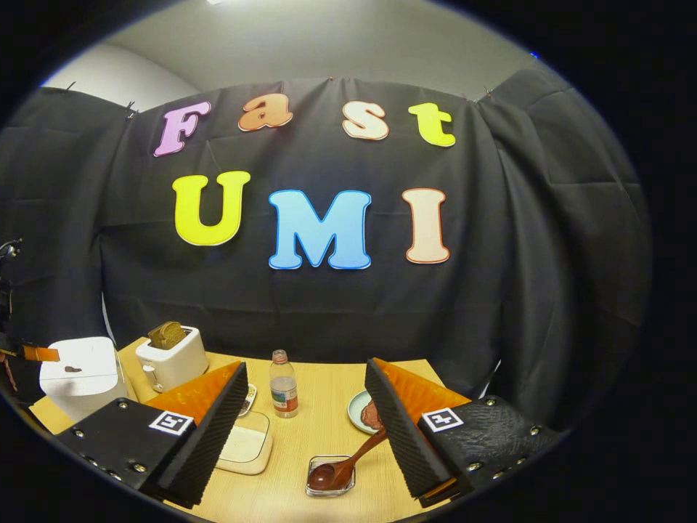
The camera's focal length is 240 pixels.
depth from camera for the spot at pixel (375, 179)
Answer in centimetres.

Maybe 79 centimetres.

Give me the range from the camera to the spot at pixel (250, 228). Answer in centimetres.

Close to 74 centimetres.

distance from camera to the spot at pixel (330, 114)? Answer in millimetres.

That's 755 millimetres.

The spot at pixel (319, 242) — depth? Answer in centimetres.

Its depth is about 78 centimetres.

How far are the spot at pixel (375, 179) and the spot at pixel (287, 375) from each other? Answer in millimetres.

~737 millimetres

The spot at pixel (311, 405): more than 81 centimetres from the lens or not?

no

